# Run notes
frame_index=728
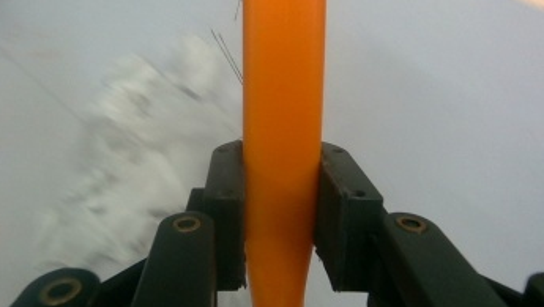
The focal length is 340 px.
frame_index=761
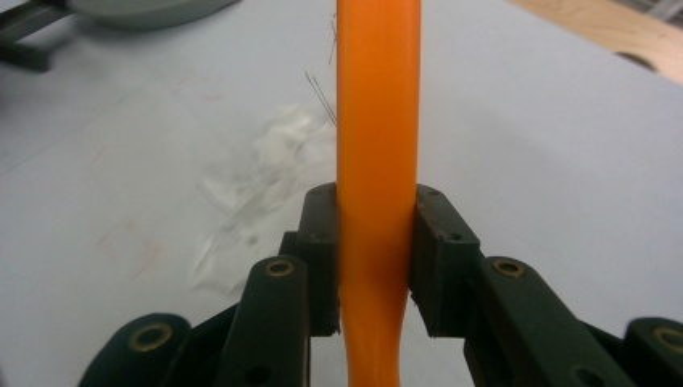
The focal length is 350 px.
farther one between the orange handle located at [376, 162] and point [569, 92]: Point [569, 92].
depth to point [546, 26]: 32.4 cm.
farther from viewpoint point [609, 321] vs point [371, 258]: Point [609, 321].
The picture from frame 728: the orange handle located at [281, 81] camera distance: 8.6 cm.
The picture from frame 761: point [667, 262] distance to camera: 22.1 cm.
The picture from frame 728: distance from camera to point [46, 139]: 23.1 cm.
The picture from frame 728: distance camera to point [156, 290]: 5.2 cm.
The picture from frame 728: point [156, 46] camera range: 26.5 cm.
